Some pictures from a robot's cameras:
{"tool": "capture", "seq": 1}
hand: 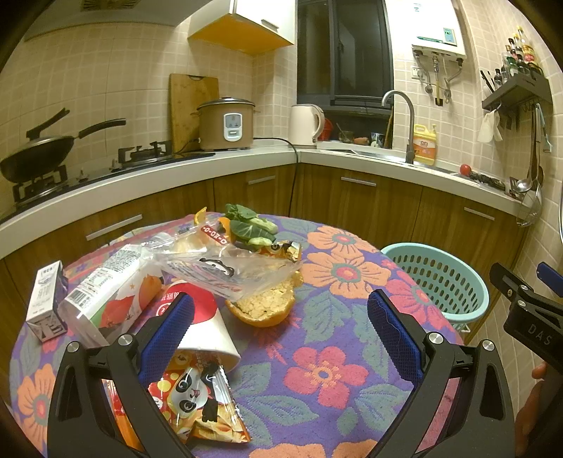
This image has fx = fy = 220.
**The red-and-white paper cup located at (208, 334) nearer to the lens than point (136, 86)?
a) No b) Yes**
b) Yes

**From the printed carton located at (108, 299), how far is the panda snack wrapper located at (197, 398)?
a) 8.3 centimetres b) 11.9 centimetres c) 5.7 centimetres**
b) 11.9 centimetres

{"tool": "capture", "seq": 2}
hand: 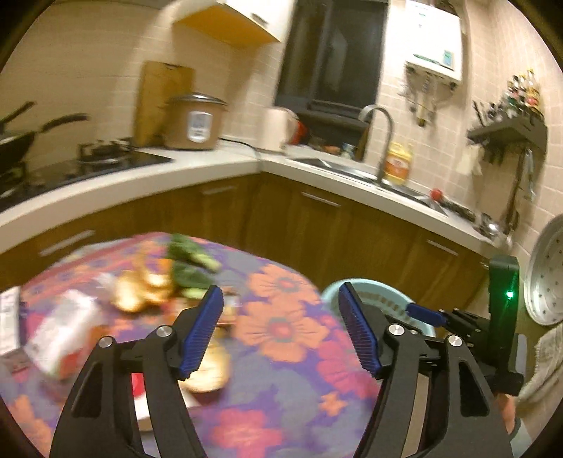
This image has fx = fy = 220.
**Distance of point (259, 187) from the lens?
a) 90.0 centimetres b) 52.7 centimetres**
a) 90.0 centimetres

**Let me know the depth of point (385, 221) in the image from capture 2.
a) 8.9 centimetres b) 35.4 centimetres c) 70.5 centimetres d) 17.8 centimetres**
c) 70.5 centimetres

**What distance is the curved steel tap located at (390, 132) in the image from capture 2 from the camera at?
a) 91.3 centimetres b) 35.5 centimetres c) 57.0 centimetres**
a) 91.3 centimetres

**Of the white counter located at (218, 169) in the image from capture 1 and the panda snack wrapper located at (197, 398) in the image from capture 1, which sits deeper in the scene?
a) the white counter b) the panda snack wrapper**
a) the white counter

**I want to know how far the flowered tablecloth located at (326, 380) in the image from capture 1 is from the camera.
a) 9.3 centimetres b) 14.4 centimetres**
b) 14.4 centimetres

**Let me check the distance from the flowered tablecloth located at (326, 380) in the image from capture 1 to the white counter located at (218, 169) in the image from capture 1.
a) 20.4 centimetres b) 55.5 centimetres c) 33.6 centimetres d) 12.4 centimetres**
b) 55.5 centimetres

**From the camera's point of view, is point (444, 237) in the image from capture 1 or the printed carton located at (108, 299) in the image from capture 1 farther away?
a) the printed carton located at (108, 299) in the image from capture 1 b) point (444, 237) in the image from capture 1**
b) point (444, 237) in the image from capture 1

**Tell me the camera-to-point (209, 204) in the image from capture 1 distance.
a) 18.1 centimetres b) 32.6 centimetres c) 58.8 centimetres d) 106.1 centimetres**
c) 58.8 centimetres

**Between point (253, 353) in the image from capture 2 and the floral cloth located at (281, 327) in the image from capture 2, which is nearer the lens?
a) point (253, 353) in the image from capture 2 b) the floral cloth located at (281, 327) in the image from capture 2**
a) point (253, 353) in the image from capture 2

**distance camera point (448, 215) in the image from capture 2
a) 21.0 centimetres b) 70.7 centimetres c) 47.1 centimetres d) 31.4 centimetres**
b) 70.7 centimetres

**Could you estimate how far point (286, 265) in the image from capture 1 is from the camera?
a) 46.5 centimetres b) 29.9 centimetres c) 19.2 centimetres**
c) 19.2 centimetres

